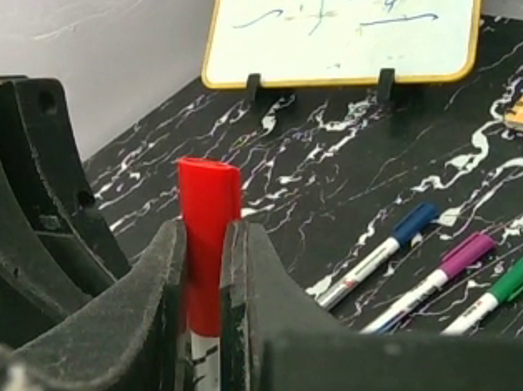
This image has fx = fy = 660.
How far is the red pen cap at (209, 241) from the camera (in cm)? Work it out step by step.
Real size ≈ 3.9 cm
Edge pixels: (209, 162), (209, 335)
Size in the image = 335 − 162 = 173 px
Depth = focal length × real size / size in the image = 660 × 3.9 / 173 = 14.9 cm
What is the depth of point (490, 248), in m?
0.440
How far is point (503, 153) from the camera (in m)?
0.506
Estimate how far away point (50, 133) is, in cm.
19.4
